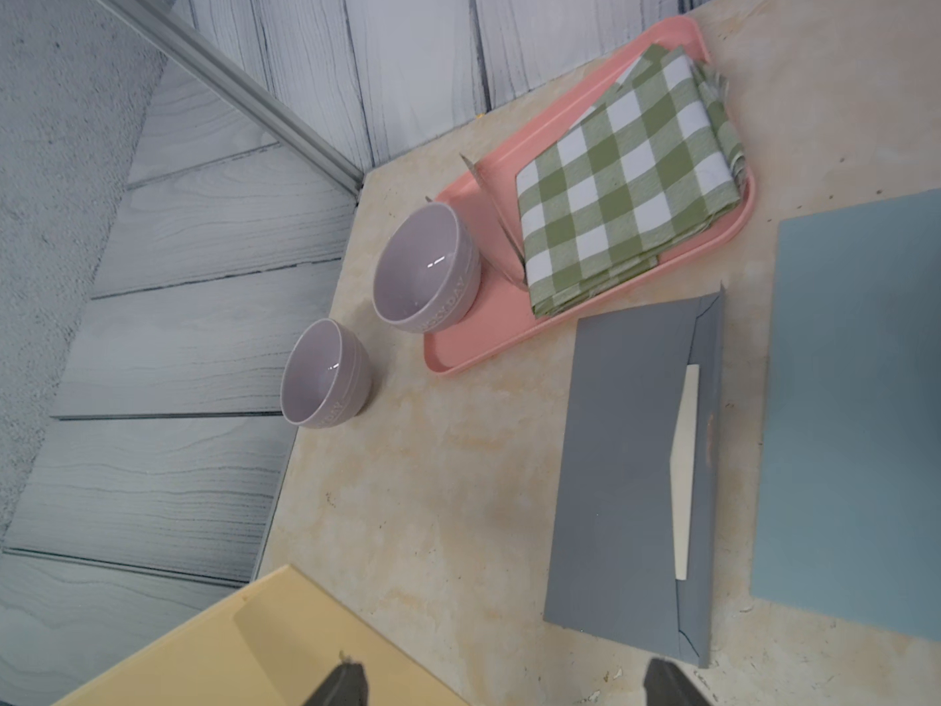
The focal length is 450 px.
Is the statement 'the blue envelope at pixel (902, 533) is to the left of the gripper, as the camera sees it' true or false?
false
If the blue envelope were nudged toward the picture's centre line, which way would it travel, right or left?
left
